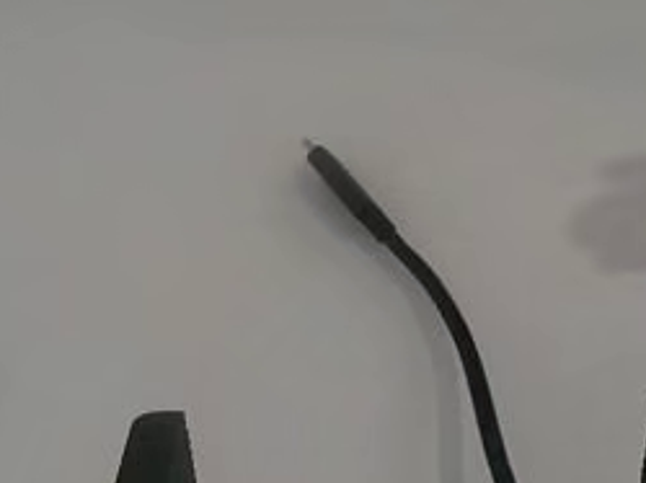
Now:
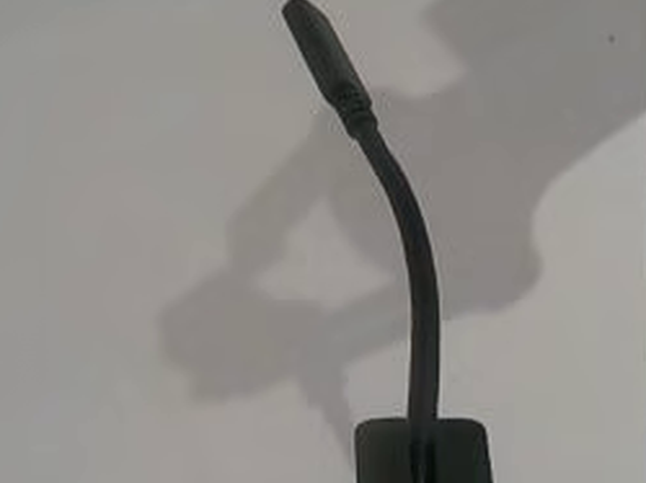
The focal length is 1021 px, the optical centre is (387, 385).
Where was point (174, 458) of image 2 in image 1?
out of view
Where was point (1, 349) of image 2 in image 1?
[372, 457]
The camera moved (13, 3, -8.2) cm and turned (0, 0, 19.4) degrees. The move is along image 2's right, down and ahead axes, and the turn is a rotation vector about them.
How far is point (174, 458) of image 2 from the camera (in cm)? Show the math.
Same point in image 1: out of view, so can't triangulate
Estimated depth ~ 29.6 cm
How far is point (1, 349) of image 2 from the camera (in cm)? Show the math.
Same point in image 1: (372, 457)
Lens distortion: small
Corrected for the turn = (372, 457) rotated by (0, 0, -19.4) degrees = (397, 458)
Shift in x = 397 - 1 = 396 px
Pixels from centre = 397 - 387 = 10 px
Depth = (focal length * move right - pixels from centre * move ahead) / shift = (1021 * 13 - 10 * (-8.2)) / 396 = (13273 - (-82)) / 396 = 13355 / 396 = 33.7 cm
